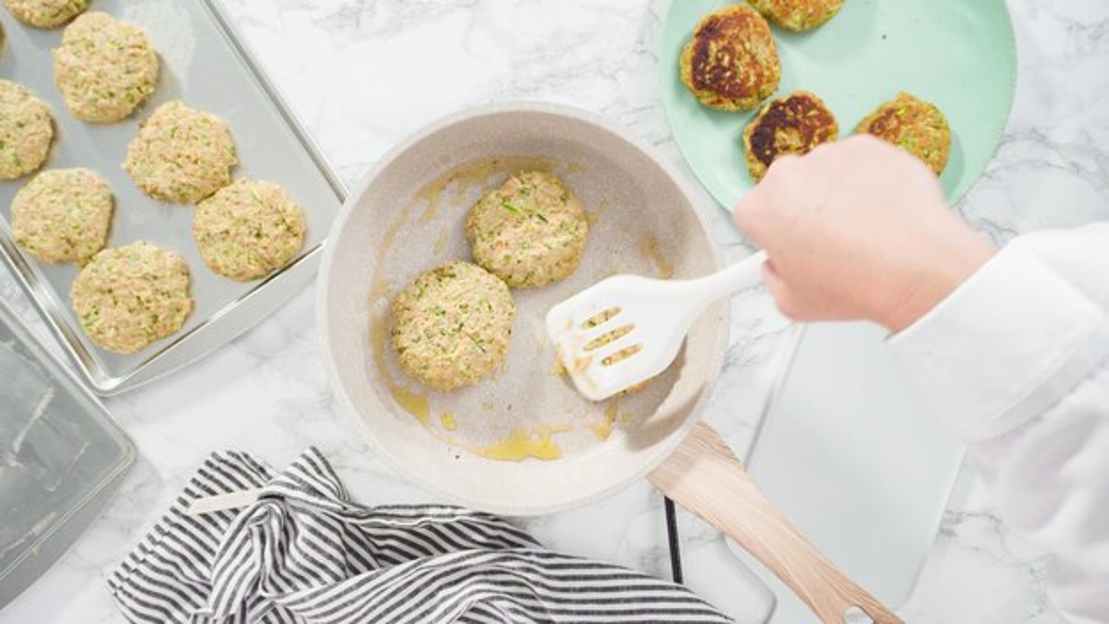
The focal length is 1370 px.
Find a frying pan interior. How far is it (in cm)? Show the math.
Pixel: (528, 396)
Edge pixels: (493, 109), (535, 513)
Apparent span = √((535 − 493)² + (513 − 109)²) = 406 px
Physical span ≈ 27.1 cm
Depth = focal length × physical span ÷ apparent span = 1370 × 27.1 ÷ 406 = 91.4 cm
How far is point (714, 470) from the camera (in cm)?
89.8
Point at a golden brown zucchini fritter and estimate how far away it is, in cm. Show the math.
Pixel: (913, 128)
Edge pixels: (876, 109), (950, 149)
Apparent span = √((950 − 876)² + (149 − 109)²) = 84 px
Physical span ≈ 5.9 cm
Depth = focal length × physical span ÷ apparent span = 1370 × 5.9 ÷ 84 = 96.2 cm
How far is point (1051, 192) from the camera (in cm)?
101.6
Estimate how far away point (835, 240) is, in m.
0.725
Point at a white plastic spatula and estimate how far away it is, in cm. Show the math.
Pixel: (636, 325)
Edge pixels: (562, 360), (766, 259)
Apparent span = √((766 − 562)² + (360 − 259)²) = 228 px
Physical span ≈ 14.2 cm
Depth = focal length × physical span ÷ apparent span = 1370 × 14.2 ÷ 228 = 85.3 cm
